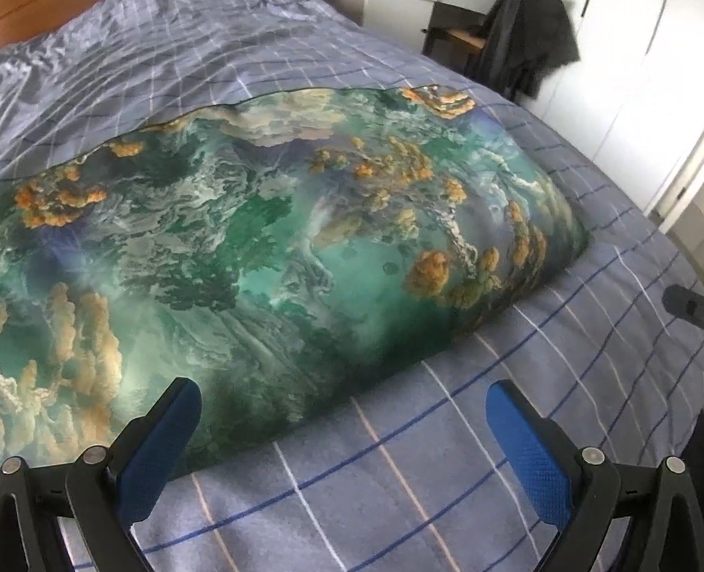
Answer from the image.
Point [499, 329] is at a depth of 20.8 cm.
Point [256, 534] is at a depth of 11.9 cm.
The z-distance from the camera to point [144, 460] is 6.4 cm.
The camera is separated from point [485, 70] by 140.7 cm.
Behind point [521, 453], at a greater camera distance, sits point [306, 28], by 60.1 cm.
Point [306, 374] lies at roughly 14.2 cm from the camera.
The estimated distance from point [485, 70] to point [256, 534] is 190.2 cm.
